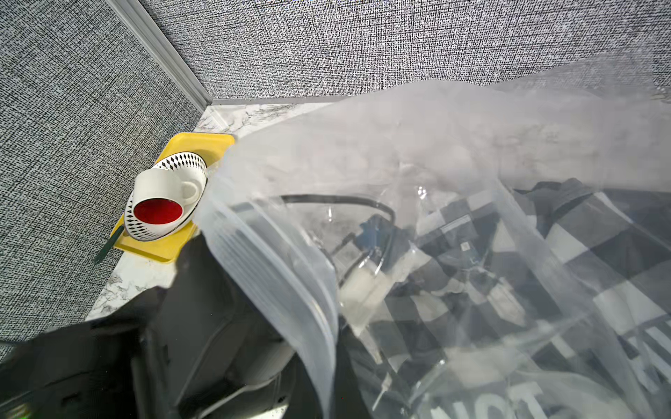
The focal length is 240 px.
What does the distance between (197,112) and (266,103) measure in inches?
10.60

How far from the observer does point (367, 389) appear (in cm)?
22.0

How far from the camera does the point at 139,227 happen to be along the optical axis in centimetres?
50.2

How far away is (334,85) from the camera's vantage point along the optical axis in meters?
0.588

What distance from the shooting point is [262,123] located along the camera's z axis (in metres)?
0.616

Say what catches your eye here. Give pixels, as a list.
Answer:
- see-through vacuum bag [417,145]

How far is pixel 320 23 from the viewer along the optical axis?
18.97 inches

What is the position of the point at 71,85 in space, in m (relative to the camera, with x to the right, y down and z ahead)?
(-0.532, -0.230, 0.488)

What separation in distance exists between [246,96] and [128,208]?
16.09 inches

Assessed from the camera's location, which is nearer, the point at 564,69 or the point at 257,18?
the point at 564,69

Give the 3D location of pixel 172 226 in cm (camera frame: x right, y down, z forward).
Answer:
(-32.0, 4.4, 48.5)

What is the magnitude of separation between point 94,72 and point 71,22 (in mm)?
86

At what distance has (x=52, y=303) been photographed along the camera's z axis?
1.588 feet

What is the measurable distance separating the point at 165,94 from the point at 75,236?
0.395 metres

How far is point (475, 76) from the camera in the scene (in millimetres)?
475

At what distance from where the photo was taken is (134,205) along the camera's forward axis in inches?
18.00

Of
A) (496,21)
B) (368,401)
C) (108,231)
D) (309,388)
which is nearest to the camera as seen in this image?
(309,388)

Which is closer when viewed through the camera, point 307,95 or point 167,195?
point 167,195
